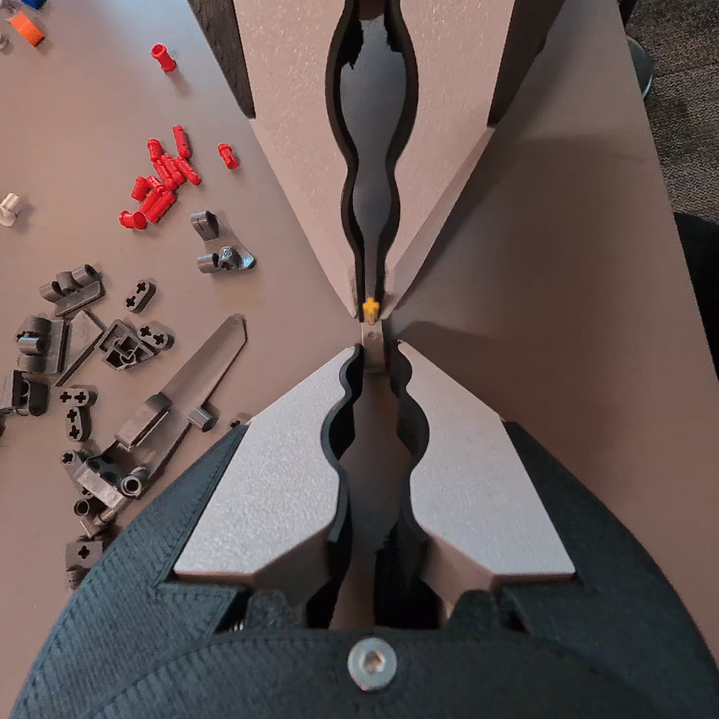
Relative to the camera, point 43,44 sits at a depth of 225 mm.
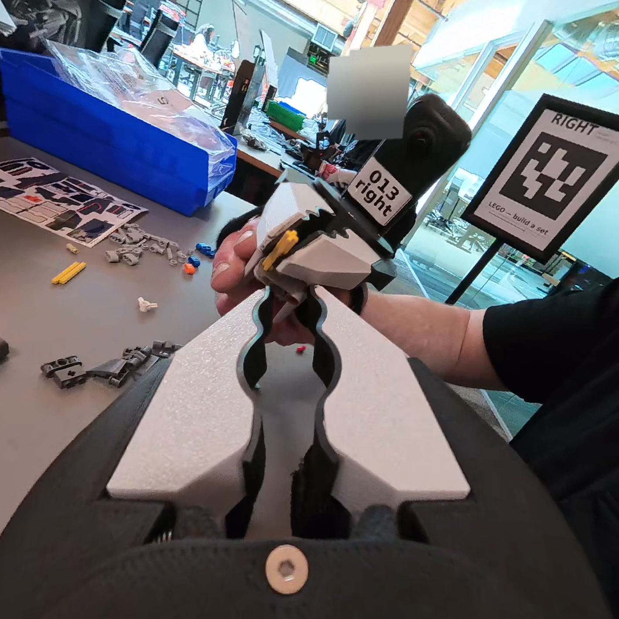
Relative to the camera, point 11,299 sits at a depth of 260 mm.
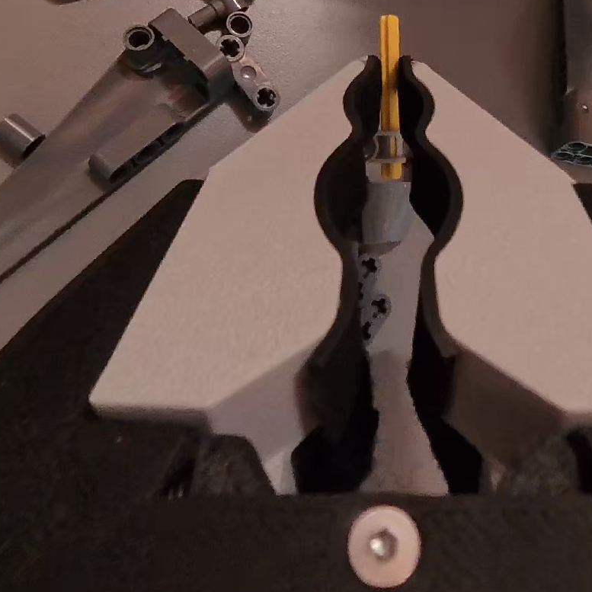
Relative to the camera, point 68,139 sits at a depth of 153 mm.
